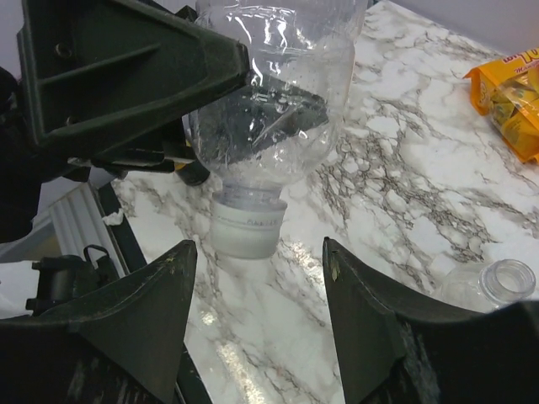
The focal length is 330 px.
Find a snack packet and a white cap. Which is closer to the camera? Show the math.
Snack packet: pixel (504, 92), depth ≈ 46.3 cm
White cap: pixel (246, 235), depth ≈ 12.9 cm
Compare the depths: 12.9 < 46.3
Answer: white cap
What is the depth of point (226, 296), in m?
0.479
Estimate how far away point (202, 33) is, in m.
0.102
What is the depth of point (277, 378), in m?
0.412
